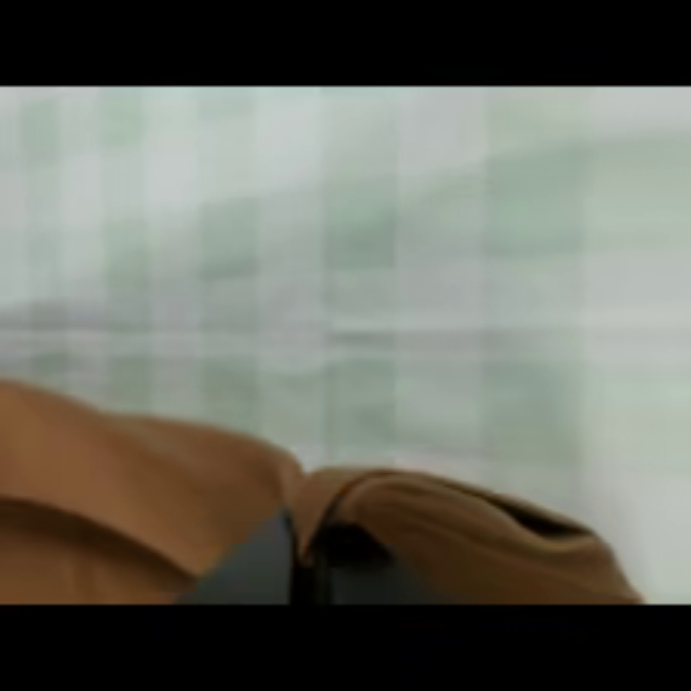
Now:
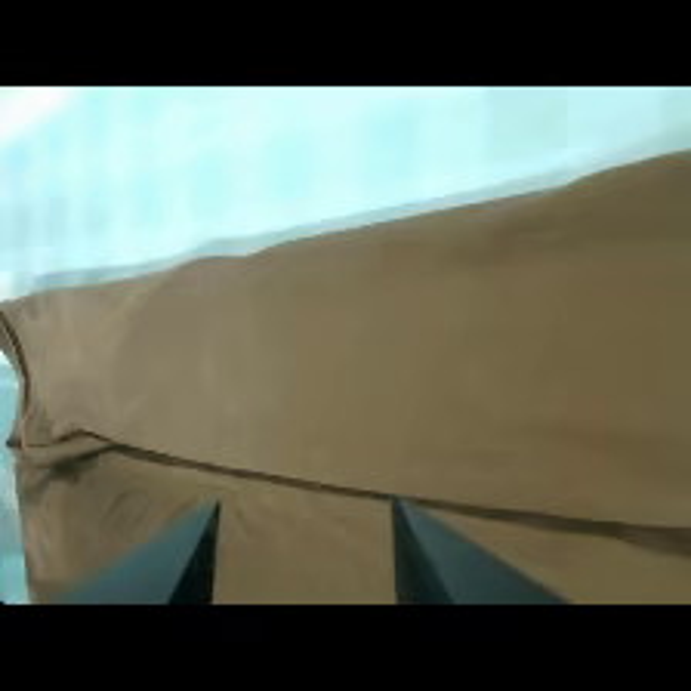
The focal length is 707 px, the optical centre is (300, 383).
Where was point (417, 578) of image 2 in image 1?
on the gripper
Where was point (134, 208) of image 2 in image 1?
out of view
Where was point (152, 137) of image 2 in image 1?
out of view
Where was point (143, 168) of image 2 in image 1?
out of view
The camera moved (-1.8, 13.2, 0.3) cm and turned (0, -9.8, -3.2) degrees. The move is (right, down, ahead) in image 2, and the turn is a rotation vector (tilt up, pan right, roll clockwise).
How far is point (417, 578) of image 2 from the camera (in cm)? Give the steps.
In image 1: it moves with the camera, so can't triangulate
Depth by eye ~ 16.9 cm
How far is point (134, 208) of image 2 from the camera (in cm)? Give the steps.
In image 1: out of view, so can't triangulate
Depth by eye ~ 55.0 cm
